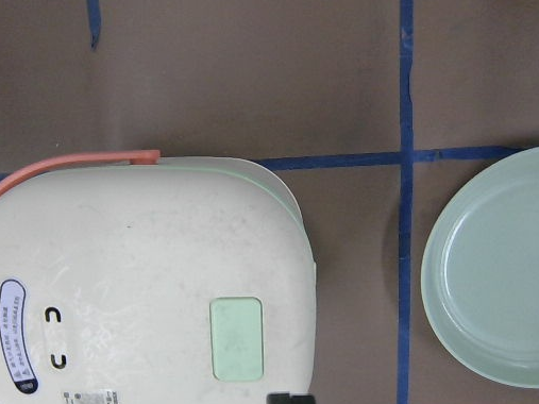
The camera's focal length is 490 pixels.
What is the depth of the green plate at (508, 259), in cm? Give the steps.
Physical size ≈ 19.1 cm
Opposite edges: (506, 158), (506, 383)
Size in the image = 383 - 158 = 225 px
Distance from the camera = focal length × physical size / size in the image = 490 × 19.1 / 225 = 41.6 cm
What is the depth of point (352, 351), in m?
0.446
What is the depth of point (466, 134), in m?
0.395
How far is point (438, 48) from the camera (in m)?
0.381
